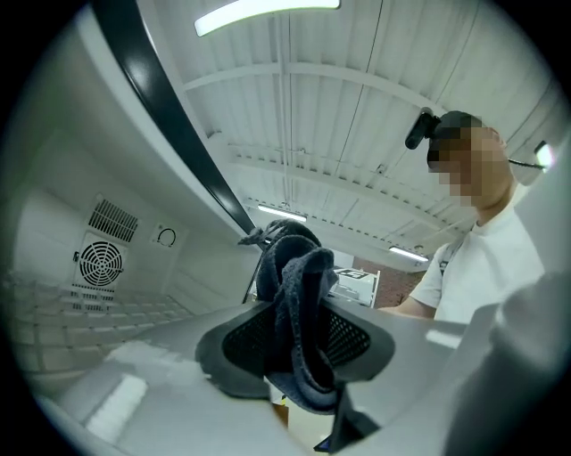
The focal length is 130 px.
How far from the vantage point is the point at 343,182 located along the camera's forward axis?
6.793 feet

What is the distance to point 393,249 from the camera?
263.5 centimetres

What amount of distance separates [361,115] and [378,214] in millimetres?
1881

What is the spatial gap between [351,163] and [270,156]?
53.57 inches

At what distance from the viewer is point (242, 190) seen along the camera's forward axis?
11.271 feet

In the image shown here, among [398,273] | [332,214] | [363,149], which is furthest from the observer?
[398,273]

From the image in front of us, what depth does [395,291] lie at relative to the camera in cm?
353.9

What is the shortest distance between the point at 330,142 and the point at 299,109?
59.6 centimetres

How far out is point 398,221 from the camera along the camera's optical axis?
7.564ft

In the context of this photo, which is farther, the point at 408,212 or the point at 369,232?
the point at 369,232

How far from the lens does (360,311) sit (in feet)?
0.24

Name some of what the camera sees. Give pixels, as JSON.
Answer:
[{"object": "cloth", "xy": [299, 303]}]

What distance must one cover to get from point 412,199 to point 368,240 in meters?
1.73

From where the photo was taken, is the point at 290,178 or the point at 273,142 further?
the point at 290,178

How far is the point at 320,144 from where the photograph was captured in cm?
166.1

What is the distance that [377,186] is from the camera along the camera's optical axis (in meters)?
1.90

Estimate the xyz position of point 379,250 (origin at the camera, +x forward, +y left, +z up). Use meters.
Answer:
(3.383, -2.504, -0.532)

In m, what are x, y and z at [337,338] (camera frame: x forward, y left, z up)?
(0.072, -0.031, -0.070)
